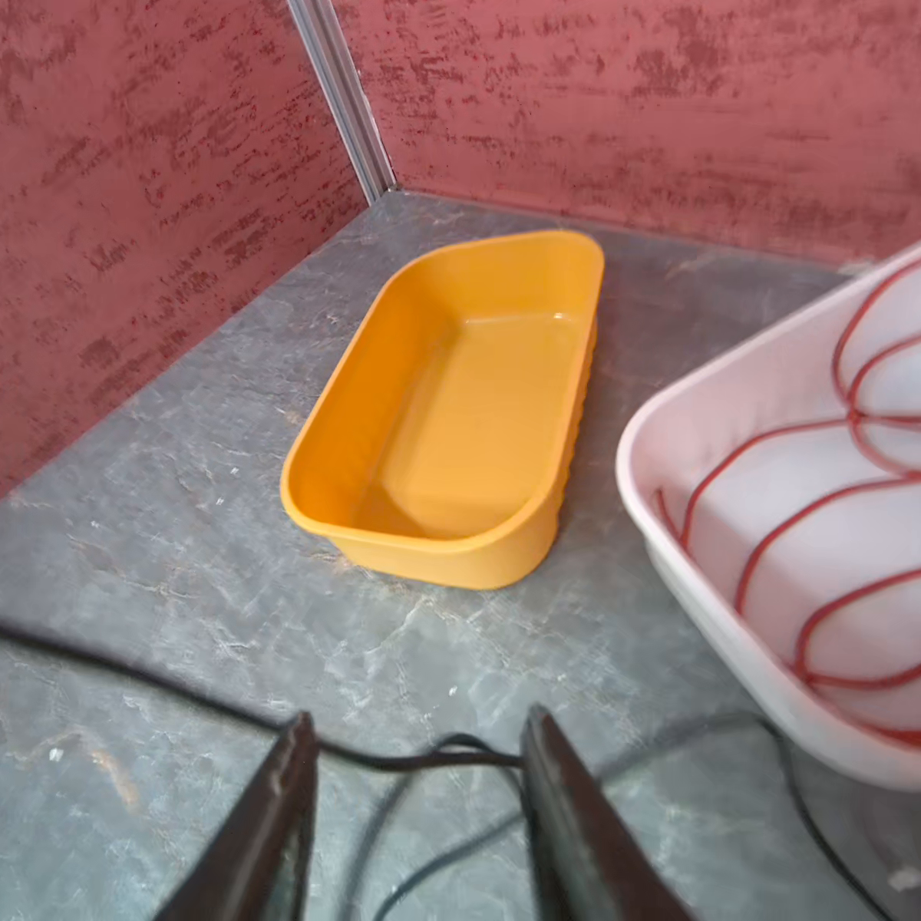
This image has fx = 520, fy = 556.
Left or right: which way must the jaws travel to line up with the white plastic tray at (x=766, y=385)? Answer in a sentence.
Answer: Compared with the jaws, the white plastic tray at (x=766, y=385) is off to the right.
need to line the fingers up with the shallow yellow plastic tray at (x=433, y=449), which way, left or right? Answer in a sentence.
Answer: For alignment with the shallow yellow plastic tray at (x=433, y=449), the direction of travel is right.
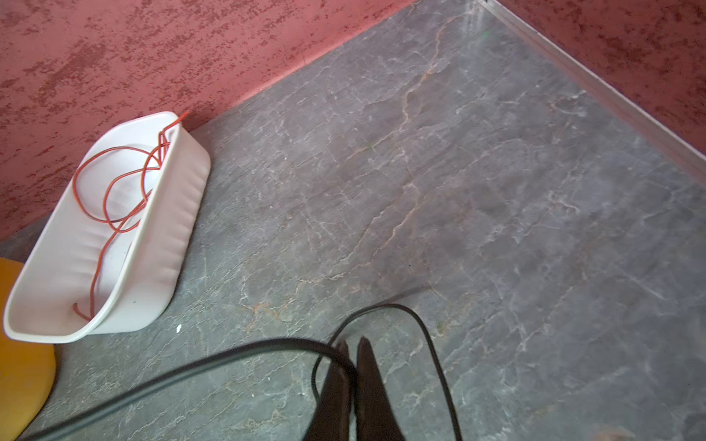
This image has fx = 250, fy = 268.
Left or right: which way must the jaws travel to line up with the white tray at (x=143, y=259)? Answer in a sentence.
Answer: Compared with the jaws, the white tray at (x=143, y=259) is off to the left.
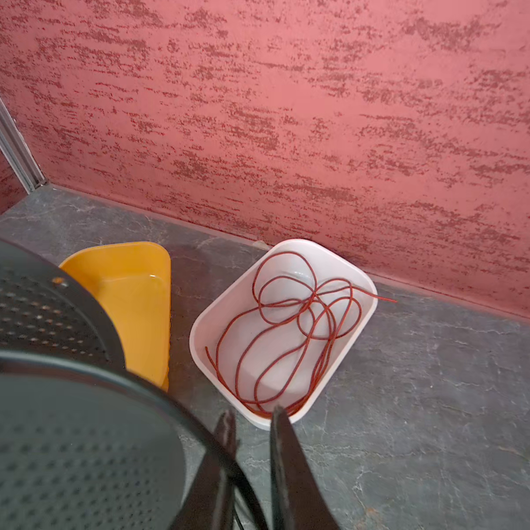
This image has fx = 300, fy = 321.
Left or right: which way must the jaws travel to line up with the yellow tray at (x=126, y=273)? Answer in a sentence.
Answer: Compared with the jaws, the yellow tray at (x=126, y=273) is off to the left.
